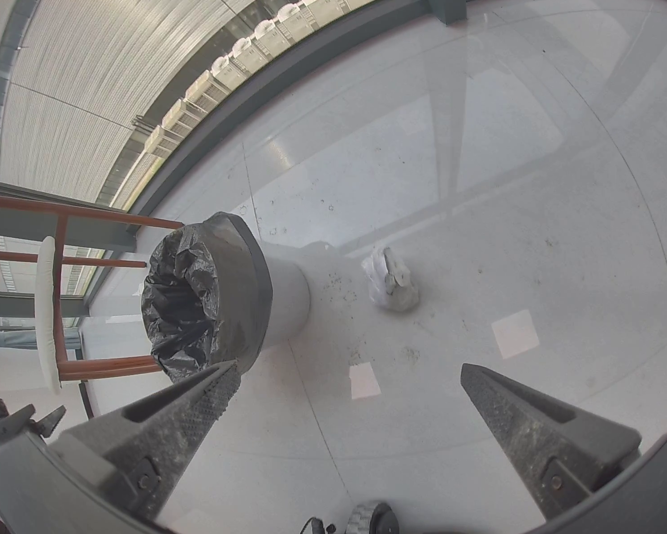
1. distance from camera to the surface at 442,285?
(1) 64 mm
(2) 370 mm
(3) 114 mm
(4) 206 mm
2
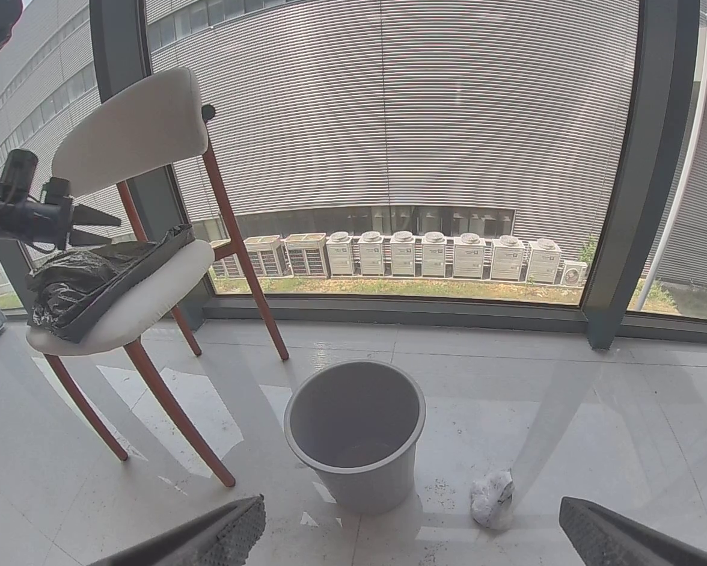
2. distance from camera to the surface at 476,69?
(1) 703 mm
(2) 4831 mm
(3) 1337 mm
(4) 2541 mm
1
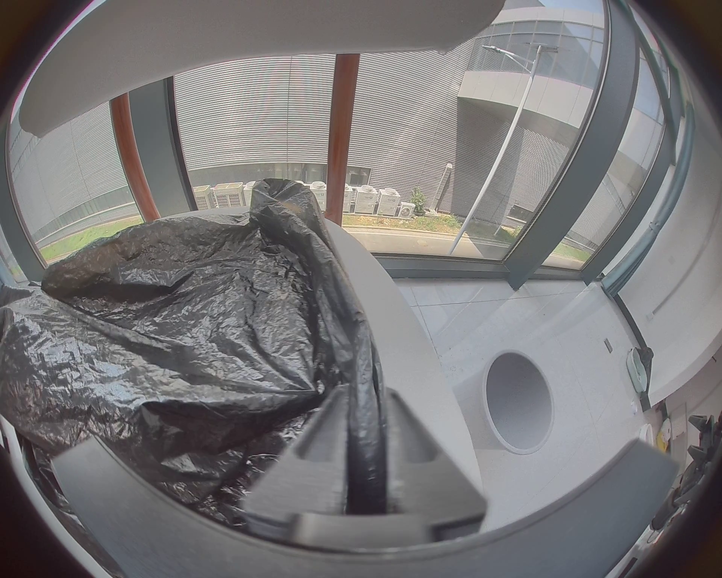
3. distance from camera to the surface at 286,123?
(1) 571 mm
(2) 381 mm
2
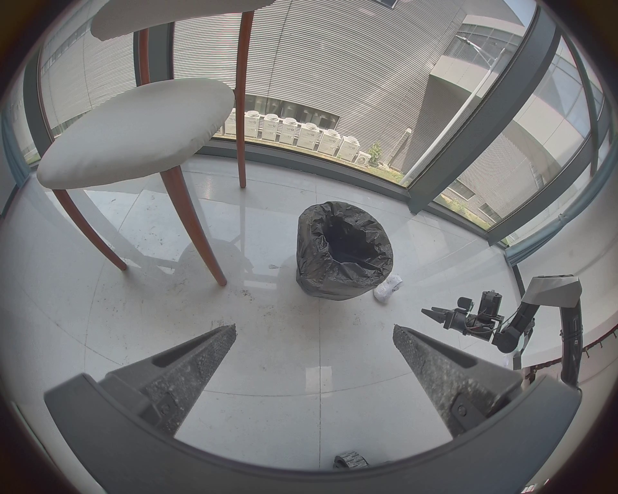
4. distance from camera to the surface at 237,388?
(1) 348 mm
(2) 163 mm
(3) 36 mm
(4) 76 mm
1
